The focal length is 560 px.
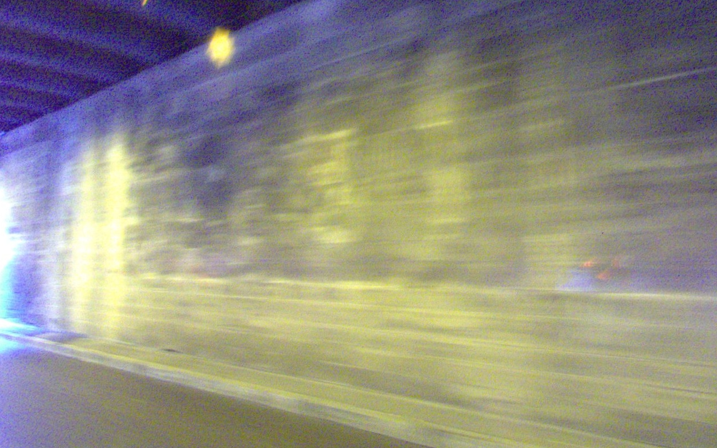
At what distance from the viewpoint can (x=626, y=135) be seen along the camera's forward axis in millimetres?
4256

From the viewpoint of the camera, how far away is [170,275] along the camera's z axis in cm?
813

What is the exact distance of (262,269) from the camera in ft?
22.4

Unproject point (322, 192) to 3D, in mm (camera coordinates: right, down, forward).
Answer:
(-406, -337, 6242)

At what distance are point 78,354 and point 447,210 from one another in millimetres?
6772

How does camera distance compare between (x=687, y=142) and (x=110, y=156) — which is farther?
(x=110, y=156)

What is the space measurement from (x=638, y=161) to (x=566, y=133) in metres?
0.61

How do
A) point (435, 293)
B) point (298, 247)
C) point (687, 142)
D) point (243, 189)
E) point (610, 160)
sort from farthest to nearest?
point (243, 189) > point (298, 247) > point (435, 293) > point (610, 160) > point (687, 142)

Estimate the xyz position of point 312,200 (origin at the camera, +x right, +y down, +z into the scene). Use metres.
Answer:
(-0.53, -0.25, 6.33)

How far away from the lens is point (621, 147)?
4.24m

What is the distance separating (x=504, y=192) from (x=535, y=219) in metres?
0.36

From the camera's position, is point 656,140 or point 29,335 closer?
point 656,140

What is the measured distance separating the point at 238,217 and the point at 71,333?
5.28 m

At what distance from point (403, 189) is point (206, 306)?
3531mm

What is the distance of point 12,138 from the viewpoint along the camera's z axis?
516 inches

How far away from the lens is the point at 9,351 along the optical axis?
33.0ft

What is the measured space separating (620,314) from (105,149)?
884 centimetres

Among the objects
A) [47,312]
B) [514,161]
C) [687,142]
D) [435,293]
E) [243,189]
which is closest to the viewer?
[687,142]

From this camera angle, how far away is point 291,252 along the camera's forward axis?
6.52 meters

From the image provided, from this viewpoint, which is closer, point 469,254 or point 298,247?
point 469,254

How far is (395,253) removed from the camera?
553 centimetres

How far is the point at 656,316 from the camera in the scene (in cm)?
398

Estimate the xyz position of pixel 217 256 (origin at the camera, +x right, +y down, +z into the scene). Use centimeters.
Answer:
(-189, 43, 741)
